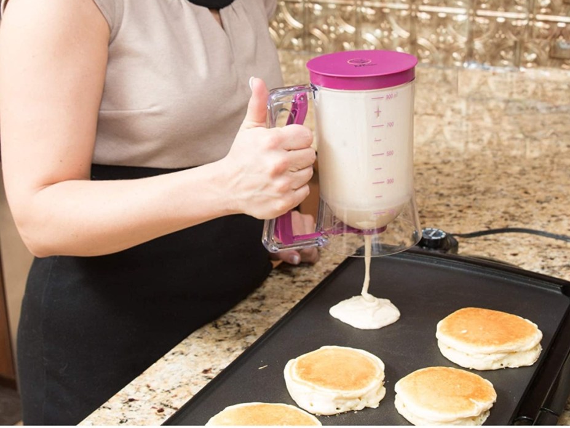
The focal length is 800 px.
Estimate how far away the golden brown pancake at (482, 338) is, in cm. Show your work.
Opposite edges: (435, 334), (541, 345)
Real size ~ 11.7 cm
Size in the image = sqrt((541 - 435)**2 + (345 - 334)**2) = 107 px
Depth = focal length * real size / size in the image = 800 * 11.7 / 107 = 87.5 cm
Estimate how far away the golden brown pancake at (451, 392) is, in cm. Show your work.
Opposite edges: (394, 396), (496, 396)
Real size ~ 10.1 cm
Size in the image = 496 - 394 = 102 px
Depth = focal length * real size / size in the image = 800 * 10.1 / 102 = 79.2 cm
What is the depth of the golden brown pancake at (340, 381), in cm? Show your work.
Opposite edges: (283, 379), (384, 379)
Real size ~ 10.3 cm
Size in the image = 384 - 283 = 101 px
Depth = focal length * real size / size in the image = 800 * 10.3 / 101 = 81.6 cm
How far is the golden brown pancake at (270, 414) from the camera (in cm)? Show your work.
Opposite edges: (205, 423), (321, 423)
Real size ~ 11.3 cm
Size in the image = 321 - 205 = 116 px
Depth = focal length * real size / size in the image = 800 * 11.3 / 116 = 77.9 cm
